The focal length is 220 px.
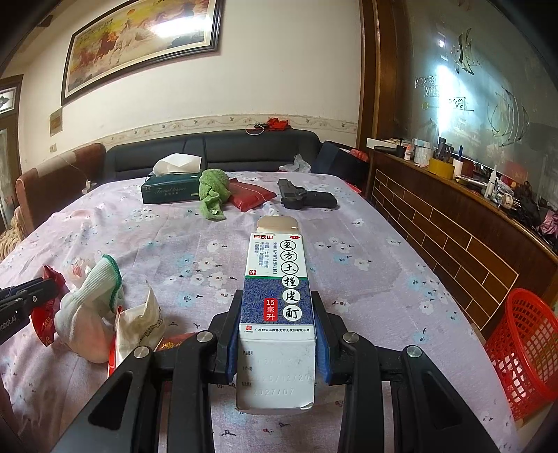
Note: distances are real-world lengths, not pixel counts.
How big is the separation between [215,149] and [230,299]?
1.408 meters

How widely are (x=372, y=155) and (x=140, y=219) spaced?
4.137ft

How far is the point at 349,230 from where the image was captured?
0.360m

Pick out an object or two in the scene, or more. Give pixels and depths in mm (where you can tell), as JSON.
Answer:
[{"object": "red basket", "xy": [523, 348]}, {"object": "medicine box", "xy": [279, 297], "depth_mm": 105}]

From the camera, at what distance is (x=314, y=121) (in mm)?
1514

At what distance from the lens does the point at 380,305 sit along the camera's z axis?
21.1 cm

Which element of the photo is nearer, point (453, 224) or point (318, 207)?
point (318, 207)

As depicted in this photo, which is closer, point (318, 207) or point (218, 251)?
point (218, 251)

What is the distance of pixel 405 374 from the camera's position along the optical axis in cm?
5.5

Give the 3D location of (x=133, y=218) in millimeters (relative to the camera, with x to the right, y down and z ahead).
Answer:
(-294, -47, 371)

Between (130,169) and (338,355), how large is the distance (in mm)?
1858

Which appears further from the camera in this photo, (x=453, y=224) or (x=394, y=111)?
(x=394, y=111)

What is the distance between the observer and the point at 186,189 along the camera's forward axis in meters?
0.432

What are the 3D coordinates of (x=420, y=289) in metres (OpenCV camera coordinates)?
(0.187, 0.062, 0.225)

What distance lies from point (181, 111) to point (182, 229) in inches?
63.88

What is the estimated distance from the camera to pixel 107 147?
1.452 meters

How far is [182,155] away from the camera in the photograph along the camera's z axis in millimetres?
443

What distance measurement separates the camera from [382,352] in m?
0.070
